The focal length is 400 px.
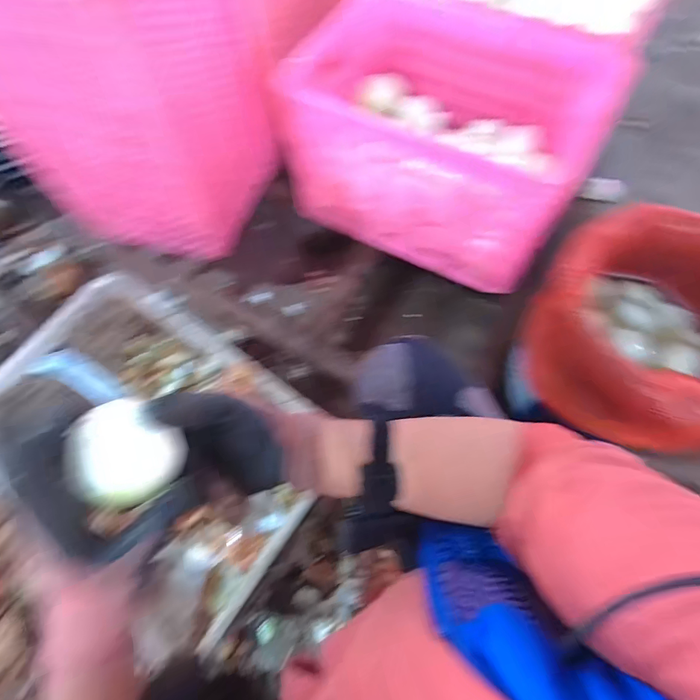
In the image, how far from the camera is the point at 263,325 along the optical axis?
0.85 metres

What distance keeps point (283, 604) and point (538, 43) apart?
1097mm

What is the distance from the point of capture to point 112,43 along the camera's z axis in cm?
54.7

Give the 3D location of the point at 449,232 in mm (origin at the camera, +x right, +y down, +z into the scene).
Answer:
(192, -225, 782)

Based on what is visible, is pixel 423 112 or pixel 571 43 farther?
pixel 423 112

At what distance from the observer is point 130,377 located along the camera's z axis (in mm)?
741

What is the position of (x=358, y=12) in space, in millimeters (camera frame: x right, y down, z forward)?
(18, -667, 828)

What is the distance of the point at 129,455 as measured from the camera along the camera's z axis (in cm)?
27.4

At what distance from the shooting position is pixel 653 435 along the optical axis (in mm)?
542

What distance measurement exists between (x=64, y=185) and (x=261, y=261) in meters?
0.50

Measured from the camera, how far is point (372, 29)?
84.8 centimetres

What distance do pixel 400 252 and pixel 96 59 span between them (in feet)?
1.91

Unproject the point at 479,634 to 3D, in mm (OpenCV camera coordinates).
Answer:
(78, 172, 229)

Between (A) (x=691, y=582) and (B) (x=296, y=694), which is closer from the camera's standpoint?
(A) (x=691, y=582)

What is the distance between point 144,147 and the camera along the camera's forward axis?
26.45 inches

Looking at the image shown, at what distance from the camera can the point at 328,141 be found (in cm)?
73.2

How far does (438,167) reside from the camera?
2.273 feet

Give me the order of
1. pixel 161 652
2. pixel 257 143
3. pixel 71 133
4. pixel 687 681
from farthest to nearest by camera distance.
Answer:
pixel 257 143
pixel 71 133
pixel 161 652
pixel 687 681

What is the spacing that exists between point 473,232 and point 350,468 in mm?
580

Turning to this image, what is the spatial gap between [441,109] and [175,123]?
56.9cm

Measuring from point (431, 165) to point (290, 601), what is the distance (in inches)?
31.93

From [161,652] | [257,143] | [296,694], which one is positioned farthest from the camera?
[257,143]

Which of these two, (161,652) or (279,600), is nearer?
(161,652)
